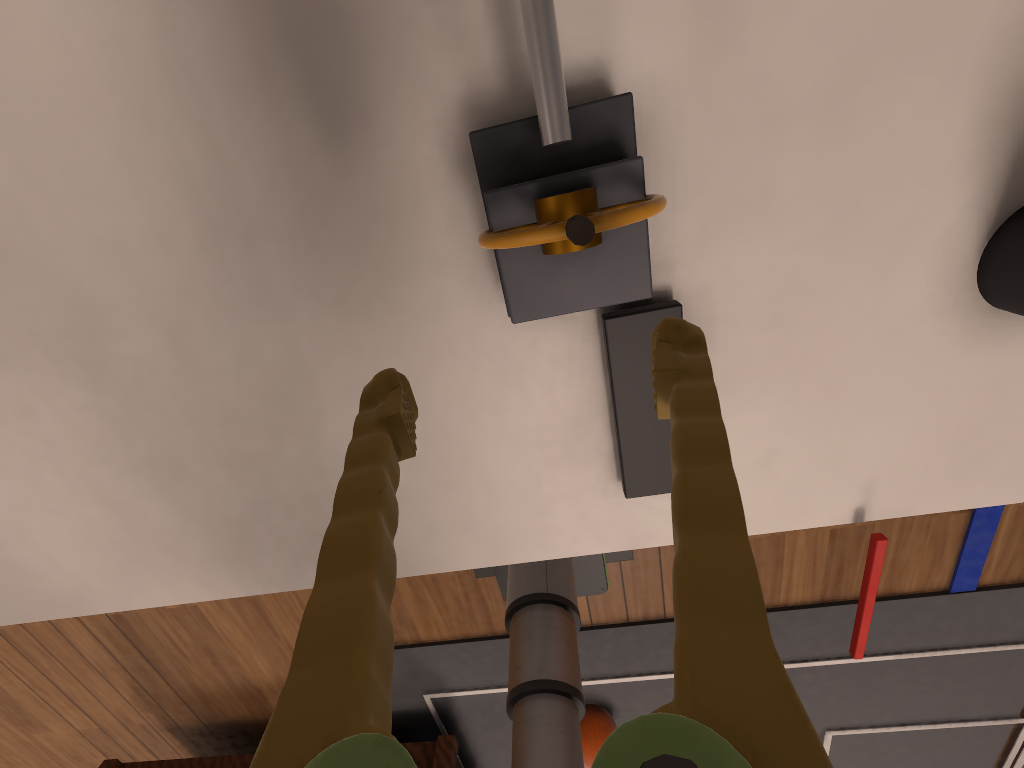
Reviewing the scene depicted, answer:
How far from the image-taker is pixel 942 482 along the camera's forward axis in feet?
1.323

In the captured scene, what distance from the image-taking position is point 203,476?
1.428ft

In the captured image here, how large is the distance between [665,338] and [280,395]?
1.194ft

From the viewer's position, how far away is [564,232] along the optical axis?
0.645ft

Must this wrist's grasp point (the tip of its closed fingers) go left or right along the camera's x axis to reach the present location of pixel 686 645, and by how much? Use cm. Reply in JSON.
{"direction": "right", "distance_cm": 1.6}

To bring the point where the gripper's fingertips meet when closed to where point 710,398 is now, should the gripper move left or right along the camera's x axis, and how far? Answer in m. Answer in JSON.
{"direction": "right", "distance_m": 0.045}

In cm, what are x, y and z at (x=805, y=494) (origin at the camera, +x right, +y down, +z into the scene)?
(29.0, 10.9, 41.5)

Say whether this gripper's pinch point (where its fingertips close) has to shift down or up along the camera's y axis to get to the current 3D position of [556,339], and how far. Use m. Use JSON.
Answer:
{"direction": "up", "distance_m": 0.033}

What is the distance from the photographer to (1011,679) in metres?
1.657

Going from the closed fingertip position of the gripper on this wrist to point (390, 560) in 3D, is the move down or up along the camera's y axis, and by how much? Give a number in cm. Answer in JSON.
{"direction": "down", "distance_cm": 4.4}

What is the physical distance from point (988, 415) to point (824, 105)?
0.315m

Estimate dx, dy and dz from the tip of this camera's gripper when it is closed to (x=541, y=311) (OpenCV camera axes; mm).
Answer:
(12, -41, 94)

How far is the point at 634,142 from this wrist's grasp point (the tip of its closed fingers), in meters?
0.178

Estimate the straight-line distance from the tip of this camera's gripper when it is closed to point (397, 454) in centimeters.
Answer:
6.2

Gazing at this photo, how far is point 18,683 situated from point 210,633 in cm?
113.2

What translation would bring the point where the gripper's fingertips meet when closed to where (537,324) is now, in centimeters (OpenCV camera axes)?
(1.5, -4.5, 18.0)

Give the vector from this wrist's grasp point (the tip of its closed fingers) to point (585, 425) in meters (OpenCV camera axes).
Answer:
(0.062, 0.044, 0.219)

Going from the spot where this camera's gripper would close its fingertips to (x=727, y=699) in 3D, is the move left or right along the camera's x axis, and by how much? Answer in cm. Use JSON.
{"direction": "right", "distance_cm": 1.8}

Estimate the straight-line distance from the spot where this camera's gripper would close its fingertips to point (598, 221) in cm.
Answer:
8.0

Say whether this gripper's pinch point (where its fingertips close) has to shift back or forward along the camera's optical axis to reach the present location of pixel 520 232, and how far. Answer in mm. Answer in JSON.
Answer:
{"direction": "forward", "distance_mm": 32}
